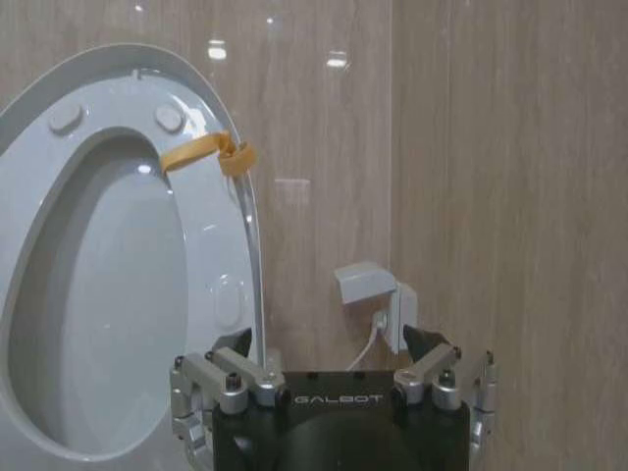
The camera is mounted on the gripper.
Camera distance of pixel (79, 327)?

41.0 cm.

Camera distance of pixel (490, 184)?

45.3 cm.

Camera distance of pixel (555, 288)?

34.5 cm.

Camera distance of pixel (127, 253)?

42.7 cm.

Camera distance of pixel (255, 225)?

39.8 cm.

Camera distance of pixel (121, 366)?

41.1 cm.

